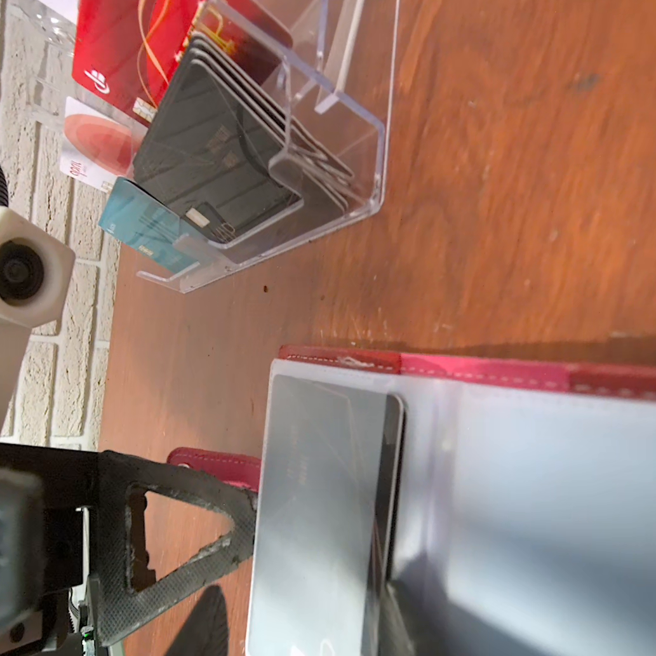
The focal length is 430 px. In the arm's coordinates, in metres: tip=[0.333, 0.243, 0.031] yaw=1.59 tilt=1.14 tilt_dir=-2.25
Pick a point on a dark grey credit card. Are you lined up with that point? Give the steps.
Dark grey credit card: at (324, 506)
Where the gripper would land if lowered straight down: (297, 609)
Gap right in the image ≈ -0.011 m (measured in the arm's xy plane; from this camera angle, the point appears right of the landing spot)
Gap up in the image ≈ 0.018 m
Image right, in the arm's axes = (cos(yaw), sin(yaw)) = (cos(1.59), sin(1.59)) = (-0.019, 1.000)
Image up, in the arm's axes = (-sin(yaw), cos(yaw)) = (-1.000, -0.019)
Move = gap right * image right + gap up * image up = -0.011 * (-0.019, 1.000) + 0.018 * (-1.000, -0.019) = (-0.018, -0.011) m
Target = tip + move = (0.333, 0.243) + (-0.018, -0.011) = (0.315, 0.232) m
Distance to move = sqrt((-0.018)^2 + (-0.011)^2) = 0.021 m
Lined up (within 0.02 m)? 0.021 >= 0.02, so no
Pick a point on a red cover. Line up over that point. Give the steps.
Red cover: at (641, 381)
Where the gripper would land if lowered straight down: (297, 609)
Gap right in the image ≈ 0.060 m
Gap up in the image ≈ 0.042 m
Image right, in the arm's axes = (cos(yaw), sin(yaw)) = (cos(1.59), sin(1.59)) = (-0.019, 1.000)
Image up, in the arm's axes = (-sin(yaw), cos(yaw)) = (-1.000, -0.019)
Move = gap right * image right + gap up * image up = 0.060 * (-0.019, 1.000) + 0.042 * (-1.000, -0.019) = (-0.043, 0.059) m
Target = tip + move = (0.333, 0.243) + (-0.043, 0.059) = (0.290, 0.302) m
Distance to move = sqrt((-0.043)^2 + 0.059^2) = 0.073 m
Lined up to begin with (within 0.02 m)? 0.073 >= 0.02, so no
